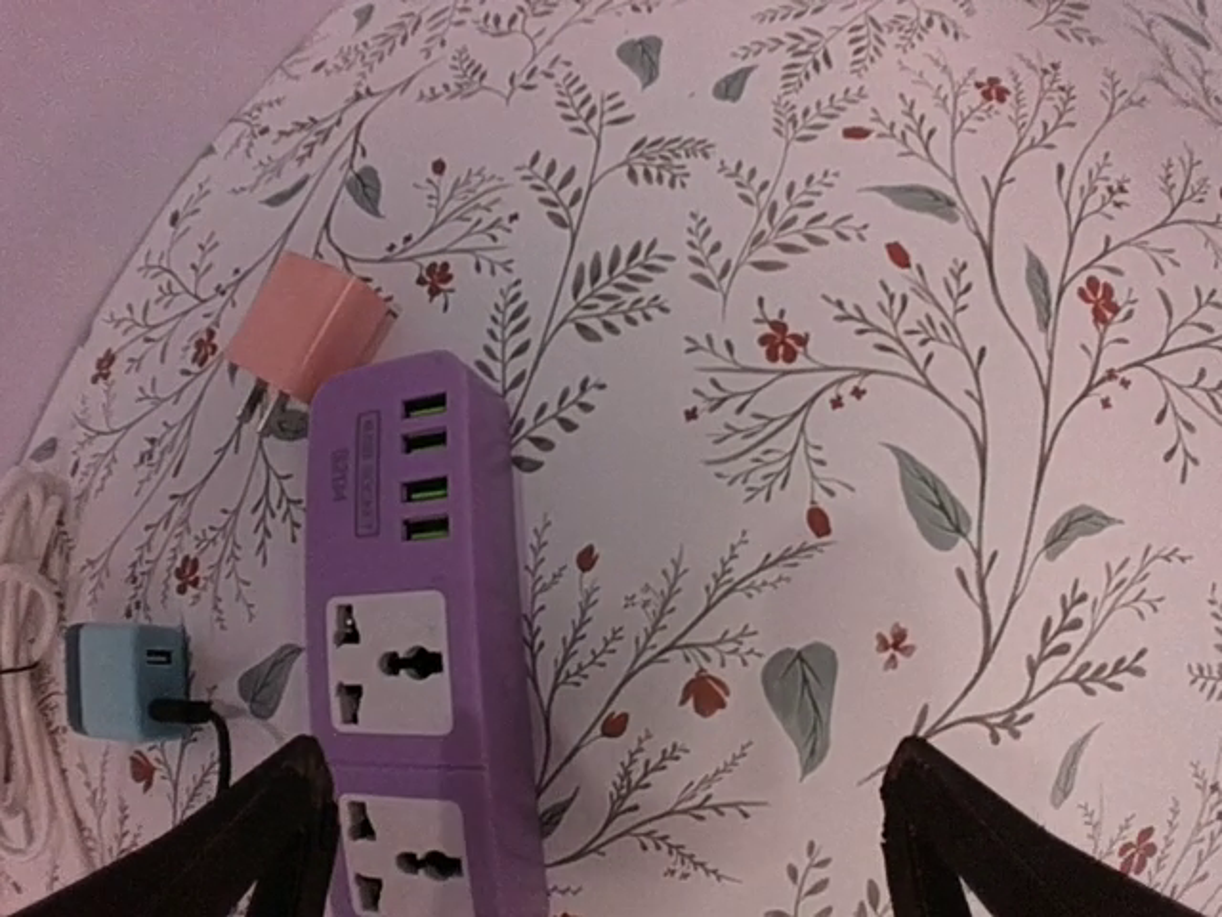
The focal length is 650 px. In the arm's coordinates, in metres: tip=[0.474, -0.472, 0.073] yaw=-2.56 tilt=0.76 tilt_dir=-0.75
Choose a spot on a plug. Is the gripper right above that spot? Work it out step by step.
Plug: at (316, 325)
Spot straight below the gripper: (664, 732)
Offset right in the image: about -0.098 m
Offset up in the image: about 0.112 m
Image right, in the arm's axes = (cos(yaw), sin(yaw)) = (cos(-2.56), sin(-2.56)) = (-0.836, -0.549)
Image up, in the arm's axes = (-sin(yaw), cos(yaw)) = (0.549, -0.836)
Move = offset right * image right + offset up * image up = -0.098 * (-0.836, -0.549) + 0.112 * (0.549, -0.836) = (0.143, -0.040) m
Goal = tip + move = (0.474, -0.472) + (0.143, -0.040) = (0.617, -0.512) m
Length of the move = sqrt(0.143^2 + (-0.040)^2) = 0.148 m
Lined up (within 0.02 m)? 0.148 >= 0.02, so no
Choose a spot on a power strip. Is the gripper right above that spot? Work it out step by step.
Power strip: at (411, 633)
Spot straight below the gripper: (664, 732)
Offset right in the image: about -0.054 m
Offset up in the image: about 0.025 m
Image right, in the arm's axes = (cos(yaw), sin(yaw)) = (cos(-2.56), sin(-2.56)) = (-0.836, -0.549)
Image up, in the arm's axes = (-sin(yaw), cos(yaw)) = (0.549, -0.836)
Move = offset right * image right + offset up * image up = -0.054 * (-0.836, -0.549) + 0.025 * (0.549, -0.836) = (0.059, 0.009) m
Goal = tip + move = (0.474, -0.472) + (0.059, 0.009) = (0.533, -0.463) m
Length of the move = sqrt(0.059^2 + 0.009^2) = 0.060 m
Lined up (within 0.02 m)? 0.060 >= 0.02, so no
